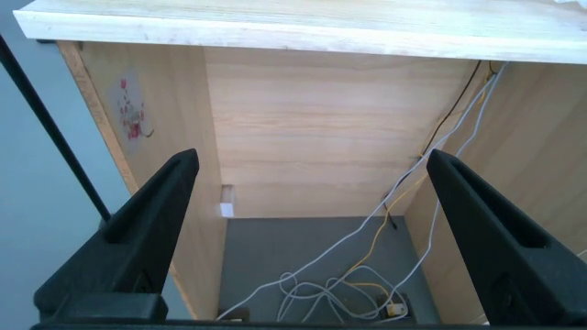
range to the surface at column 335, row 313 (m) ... 1.037
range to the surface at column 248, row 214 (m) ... 1.215
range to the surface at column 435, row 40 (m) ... 0.220
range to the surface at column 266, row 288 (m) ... 1.065
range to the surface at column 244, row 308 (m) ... 1.022
